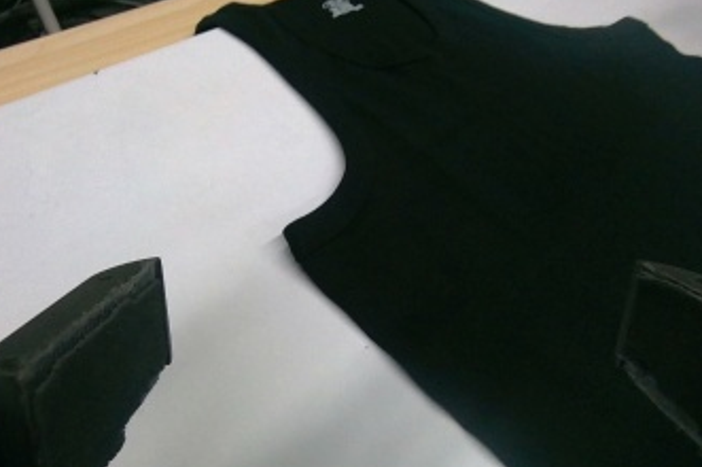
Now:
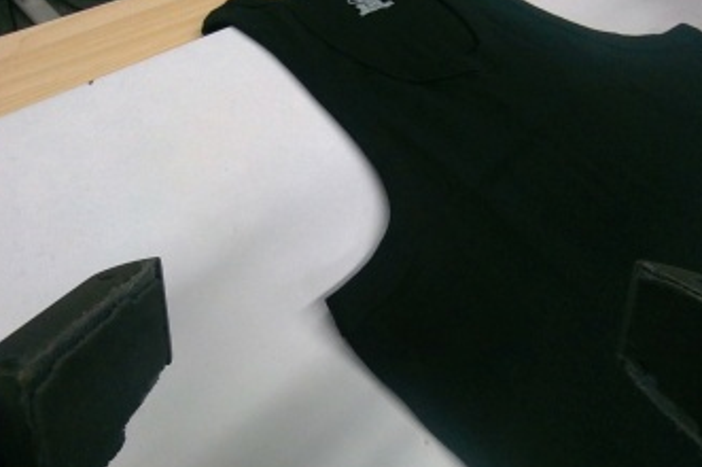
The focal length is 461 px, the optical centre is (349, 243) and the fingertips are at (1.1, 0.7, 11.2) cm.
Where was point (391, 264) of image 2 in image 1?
[344, 205]
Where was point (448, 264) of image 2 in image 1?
[395, 206]
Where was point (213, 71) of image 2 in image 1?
[201, 62]
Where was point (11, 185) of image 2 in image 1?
[24, 151]
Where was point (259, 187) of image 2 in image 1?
[234, 150]
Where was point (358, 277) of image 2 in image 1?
[315, 215]
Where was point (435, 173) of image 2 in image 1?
[389, 136]
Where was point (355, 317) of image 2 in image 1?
[309, 245]
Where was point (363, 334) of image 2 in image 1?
[316, 260]
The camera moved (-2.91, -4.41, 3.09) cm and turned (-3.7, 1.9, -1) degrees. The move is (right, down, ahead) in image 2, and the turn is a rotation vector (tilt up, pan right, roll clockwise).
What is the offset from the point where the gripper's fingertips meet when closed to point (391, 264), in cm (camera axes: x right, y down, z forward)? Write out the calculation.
Same point in image 1: (344, 205)
Lens distortion: small
Corrected for the turn = (344, 205) rotated by (3.7, -1.9, 1) degrees = (330, 175)
Shift in y = 175 - 264 = -89 px
Pixels from centre = 175 - 243 = -68 px
Depth = (focal length · move down - pixels from centre · move ahead) / shift = (461 · (-4.41) - (-68) · 3.09) / (-89) = (-2033.01 - (-210.12)) / (-89) = -1822.89 / (-89) = 20.5 cm
Right of the camera = (x - centre x) · depth / focal length = (391 - 349) · 20.5 / 461 = 1.9 cm
Down from the camera = (y - centre y) · depth / focal length = (264 - 243) · 20.5 / 461 = 0.9 cm
Offset = (right, down, depth) - fingertips = (1.9, 0.9, 20.5) - (1.1, 0.7, 11.2) = (0.8, 0.2, 9.3) cm
Between the fingers? no
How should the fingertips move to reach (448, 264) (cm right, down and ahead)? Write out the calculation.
Same point in image 1: (395, 206)
Lens distortion: small
Corrected for the turn = (395, 206) rotated by (3.7, -1.9, 1) degrees = (381, 177)
Shift in y = 177 - 264 = -87 px
Pixels from centre = 177 - 243 = -66 px
Depth = (focal length · move down - pixels from centre · move ahead) / shift = (461 · (-4.41) - (-66) · 3.09) / (-87) = (-2033.01 - (-203.94)) / (-87) = -1829.07 / (-87) = 21.0 cm
Right of the camera = (x - centre x) · depth / focal length = (448 - 349) · 21.0 / 461 = 4.5 cm
Down from the camera = (y - centre y) · depth / focal length = (264 - 243) · 21.0 / 461 = 1.0 cm
Offset = (right, down, depth) - fingertips = (4.5, 1.0, 21.0) - (1.1, 0.7, 11.2) = (3.4, 0.3, 9.8) cm
Between the fingers? no
